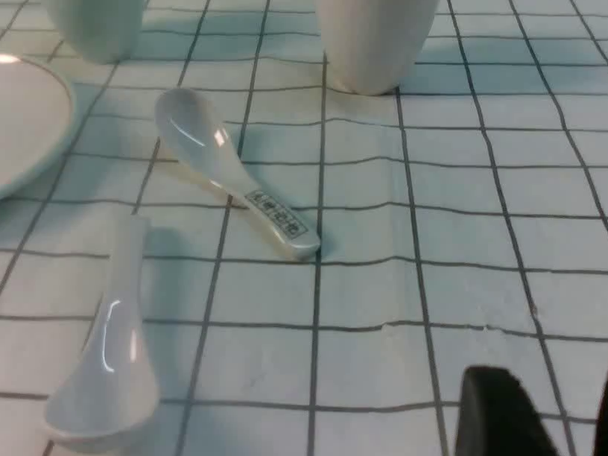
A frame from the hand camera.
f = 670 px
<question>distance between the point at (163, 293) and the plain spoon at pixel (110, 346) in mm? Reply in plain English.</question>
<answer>Straight-line distance, the point at (163, 293) to the plain spoon at pixel (110, 346): 36 mm.</answer>
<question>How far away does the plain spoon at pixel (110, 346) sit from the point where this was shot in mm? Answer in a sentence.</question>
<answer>Along the camera's viewing axis, the plain spoon at pixel (110, 346) is 279 mm out.</answer>
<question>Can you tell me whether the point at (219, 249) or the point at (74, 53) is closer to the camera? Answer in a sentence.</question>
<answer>Comparing the point at (219, 249) with the point at (74, 53), the nearer to the camera is the point at (219, 249).</answer>
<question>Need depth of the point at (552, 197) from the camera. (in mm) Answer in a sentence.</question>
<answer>The estimated depth of the point at (552, 197) from the camera is 354 mm.</answer>
